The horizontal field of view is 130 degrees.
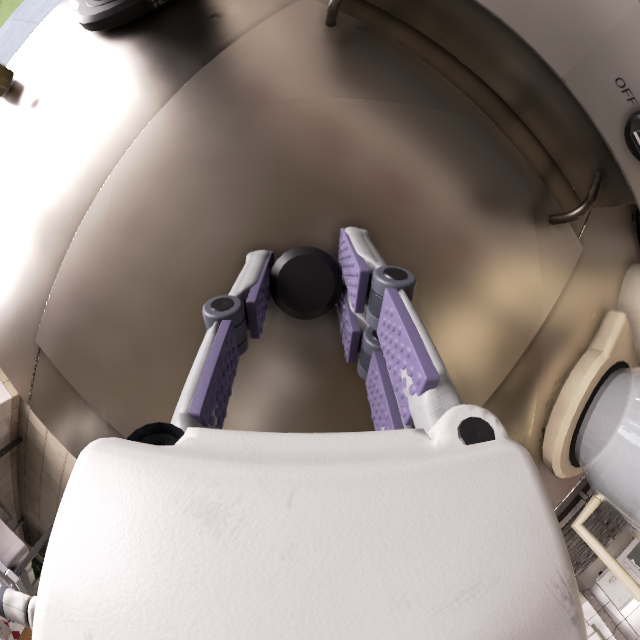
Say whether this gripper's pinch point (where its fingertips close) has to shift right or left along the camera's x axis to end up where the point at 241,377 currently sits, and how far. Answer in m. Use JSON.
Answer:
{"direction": "left", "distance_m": 0.041}

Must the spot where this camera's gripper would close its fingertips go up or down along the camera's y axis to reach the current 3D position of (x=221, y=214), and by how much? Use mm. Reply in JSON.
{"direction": "up", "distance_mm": 43}

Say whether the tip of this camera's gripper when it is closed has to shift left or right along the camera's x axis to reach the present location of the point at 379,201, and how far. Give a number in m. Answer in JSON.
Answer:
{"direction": "right", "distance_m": 0.041}

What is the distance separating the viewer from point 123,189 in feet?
0.46

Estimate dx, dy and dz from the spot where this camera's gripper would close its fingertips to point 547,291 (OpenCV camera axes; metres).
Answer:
(0.179, -0.005, 0.036)

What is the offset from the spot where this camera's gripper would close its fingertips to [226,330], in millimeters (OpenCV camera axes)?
(-23, 20, -44)

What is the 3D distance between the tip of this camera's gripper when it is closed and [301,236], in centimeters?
3.7

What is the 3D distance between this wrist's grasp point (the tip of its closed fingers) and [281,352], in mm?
51

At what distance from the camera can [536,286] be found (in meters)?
0.16

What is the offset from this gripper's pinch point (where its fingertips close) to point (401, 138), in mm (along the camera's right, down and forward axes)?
(56, -94, 14)

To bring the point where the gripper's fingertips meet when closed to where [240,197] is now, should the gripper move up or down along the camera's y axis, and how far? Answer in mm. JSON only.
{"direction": "up", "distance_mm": 53}

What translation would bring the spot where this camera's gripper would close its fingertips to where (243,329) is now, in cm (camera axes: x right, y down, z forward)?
(-2.1, 2.0, -3.0)

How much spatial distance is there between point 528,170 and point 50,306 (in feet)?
1.23

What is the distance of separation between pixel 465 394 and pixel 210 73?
0.924ft

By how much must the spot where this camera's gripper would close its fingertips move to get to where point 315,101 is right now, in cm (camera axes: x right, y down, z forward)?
(0.4, -11.6, 0.7)

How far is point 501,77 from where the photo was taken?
0.401ft

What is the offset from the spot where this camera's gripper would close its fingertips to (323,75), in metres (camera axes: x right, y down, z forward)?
(0.009, -0.139, 0.004)

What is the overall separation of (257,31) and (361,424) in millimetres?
286

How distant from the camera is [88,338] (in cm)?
15.4

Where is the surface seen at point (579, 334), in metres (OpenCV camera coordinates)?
(0.237, 0.013, 0.181)
